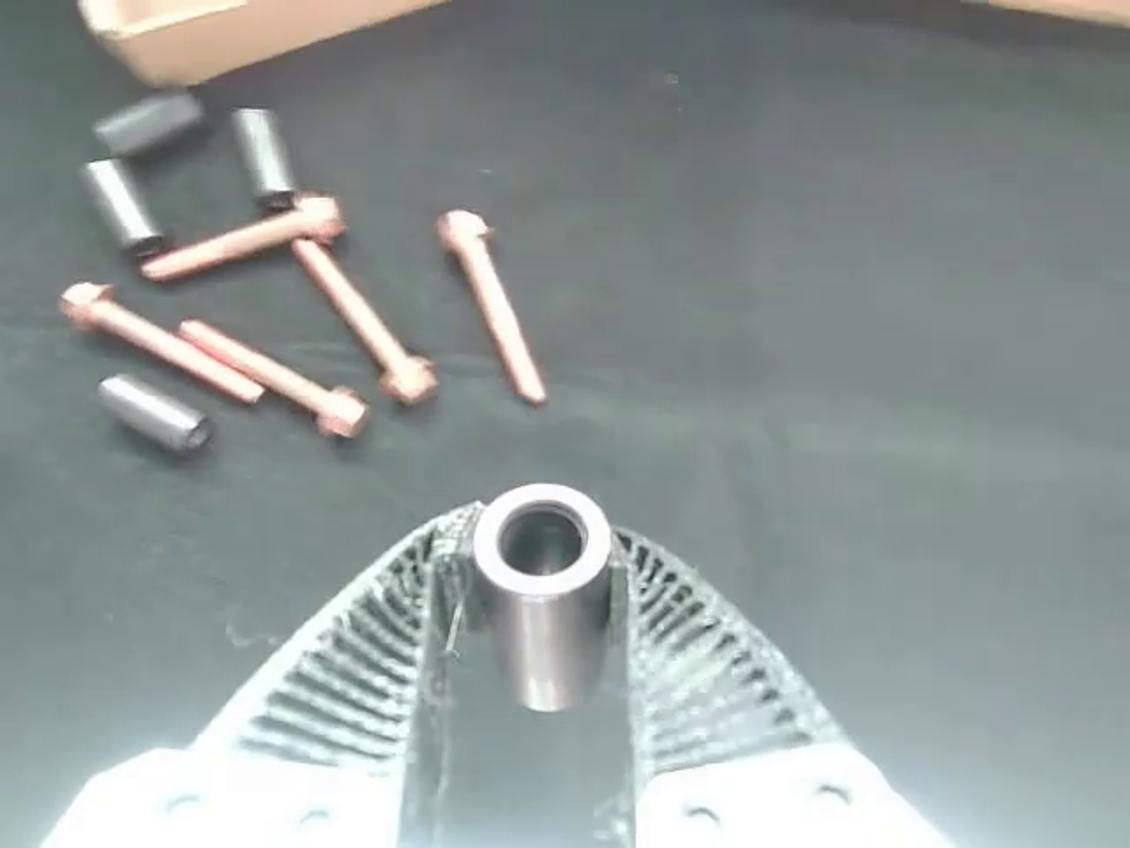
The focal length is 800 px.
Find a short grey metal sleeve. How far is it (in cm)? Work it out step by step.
Pixel: (542, 537)
Edges: (482, 598), (610, 598)
Size in pixels = 610 − 482 = 128 px
Actual size ≈ 1.9 cm
Distance = focal length × actual size / size in pixels = 800 × 1.9 / 128 = 11.9 cm
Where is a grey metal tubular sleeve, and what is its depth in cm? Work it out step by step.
Pixel: (256, 128)
Edges: (250, 110), (281, 209)
Size in pixels = √((281 − 250)² + (209 − 110)²) = 104 px
Actual size ≈ 3.9 cm
Distance = focal length × actual size / size in pixels = 800 × 3.9 / 104 = 30.0 cm
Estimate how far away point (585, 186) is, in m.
0.33
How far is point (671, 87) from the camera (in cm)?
33.9
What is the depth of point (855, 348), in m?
0.33
